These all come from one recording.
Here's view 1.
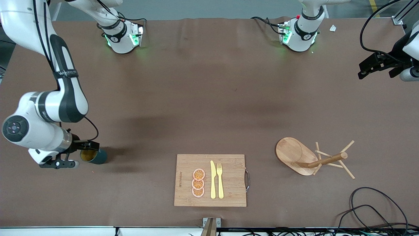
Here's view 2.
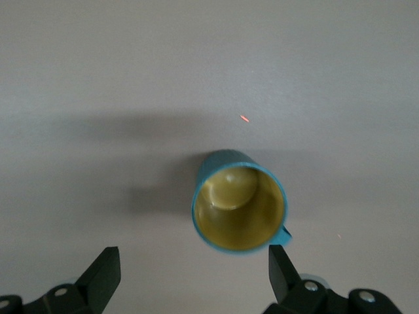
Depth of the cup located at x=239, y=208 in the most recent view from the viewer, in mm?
Its depth is about 309 mm.
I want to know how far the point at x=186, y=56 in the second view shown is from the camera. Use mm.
Approximately 281 mm.
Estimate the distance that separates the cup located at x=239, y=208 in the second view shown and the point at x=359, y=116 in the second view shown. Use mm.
It comes to 179 mm.
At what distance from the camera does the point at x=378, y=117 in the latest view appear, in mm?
298 mm from the camera.
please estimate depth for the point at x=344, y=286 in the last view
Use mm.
The camera is 335 mm from the point at x=344, y=286 in the last view.
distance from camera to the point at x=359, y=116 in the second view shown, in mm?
About 297 mm.
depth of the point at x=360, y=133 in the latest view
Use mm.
About 300 mm from the camera.
